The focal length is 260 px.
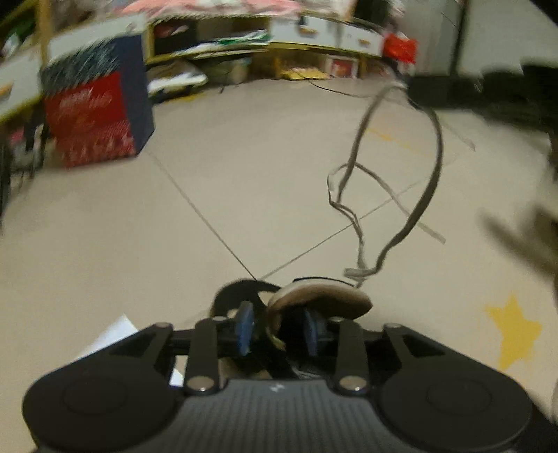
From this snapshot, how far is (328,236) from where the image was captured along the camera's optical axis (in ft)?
1.265

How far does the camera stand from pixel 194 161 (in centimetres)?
51.9

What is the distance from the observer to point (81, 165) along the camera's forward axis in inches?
19.72

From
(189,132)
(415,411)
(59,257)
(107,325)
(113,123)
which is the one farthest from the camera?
(189,132)

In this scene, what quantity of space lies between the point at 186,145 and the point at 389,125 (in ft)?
2.253

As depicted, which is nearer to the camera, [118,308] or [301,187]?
[118,308]

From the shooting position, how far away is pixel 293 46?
1.030 metres

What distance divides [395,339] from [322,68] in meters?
1.677

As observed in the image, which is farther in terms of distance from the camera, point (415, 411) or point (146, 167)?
point (146, 167)

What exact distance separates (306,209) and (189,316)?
0.824 feet

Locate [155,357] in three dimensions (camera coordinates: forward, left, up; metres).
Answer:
(0.070, 0.038, -0.035)

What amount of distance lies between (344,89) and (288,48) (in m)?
0.360

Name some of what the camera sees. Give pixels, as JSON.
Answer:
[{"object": "beige shoe", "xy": [318, 301]}, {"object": "yellow star sticker", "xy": [516, 330]}, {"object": "grey lace", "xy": [359, 222]}]

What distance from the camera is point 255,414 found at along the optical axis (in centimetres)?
4.9

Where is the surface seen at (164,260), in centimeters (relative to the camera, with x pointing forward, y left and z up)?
(33.5, 15.3, -2.0)

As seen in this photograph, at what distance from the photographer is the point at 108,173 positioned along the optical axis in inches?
19.33

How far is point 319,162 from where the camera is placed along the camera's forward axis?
0.542m

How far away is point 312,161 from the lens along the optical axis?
54.4 cm
